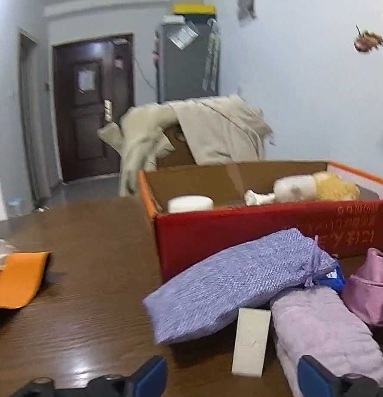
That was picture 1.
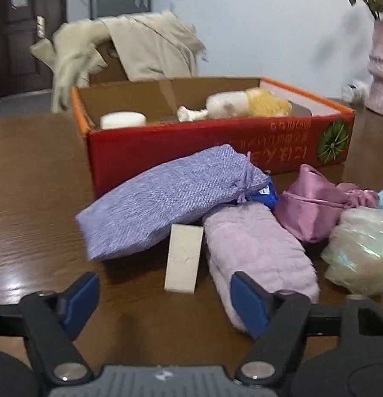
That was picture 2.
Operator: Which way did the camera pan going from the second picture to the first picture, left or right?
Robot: Left
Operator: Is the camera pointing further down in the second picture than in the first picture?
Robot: Yes
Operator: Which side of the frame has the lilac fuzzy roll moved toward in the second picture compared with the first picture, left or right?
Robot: Left
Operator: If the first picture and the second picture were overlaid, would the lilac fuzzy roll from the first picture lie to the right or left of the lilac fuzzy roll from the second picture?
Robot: Right
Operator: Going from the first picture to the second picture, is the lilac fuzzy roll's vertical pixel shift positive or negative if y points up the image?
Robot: Positive
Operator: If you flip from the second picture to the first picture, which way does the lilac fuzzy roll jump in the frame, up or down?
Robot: Down
